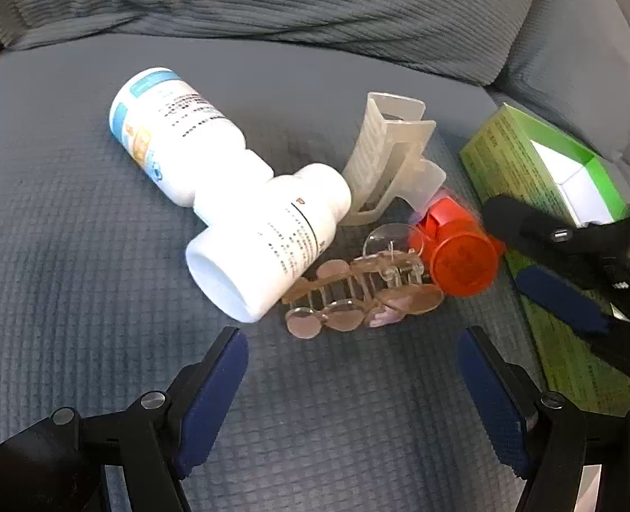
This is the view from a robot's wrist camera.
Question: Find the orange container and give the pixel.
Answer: x=460, y=254

